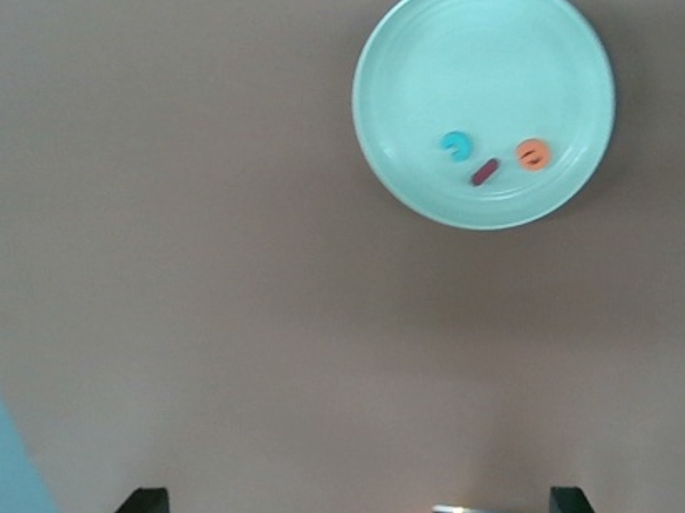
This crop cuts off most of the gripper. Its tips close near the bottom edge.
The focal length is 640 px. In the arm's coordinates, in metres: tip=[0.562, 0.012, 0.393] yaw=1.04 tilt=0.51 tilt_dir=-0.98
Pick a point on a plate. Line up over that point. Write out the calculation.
Plate: pixel (483, 81)
Where the gripper would land: (508, 78)
Gap right in the picture ≈ -0.019 m
Gap up in the picture ≈ -0.003 m
Picture right, in the arm's axes = (cos(yaw), sin(yaw)) = (cos(1.04), sin(1.04)) = (0.506, 0.862)
Picture up, in the arm's axes = (-sin(yaw), cos(yaw)) = (-0.862, 0.506)
Move = gap right · picture right + gap up · picture up = -0.019 · (0.506, 0.862) + (-0.003) · (-0.862, 0.506) = (-0.007, -0.018) m
New position = tip + move = (0.562, 0.012) + (-0.007, -0.018) = (0.555, -0.006) m
Distance to move = √((-0.007)² + (-0.018)²) = 0.019 m
Lined up already (within 0.02 m)? 0.019 < 0.02, so yes
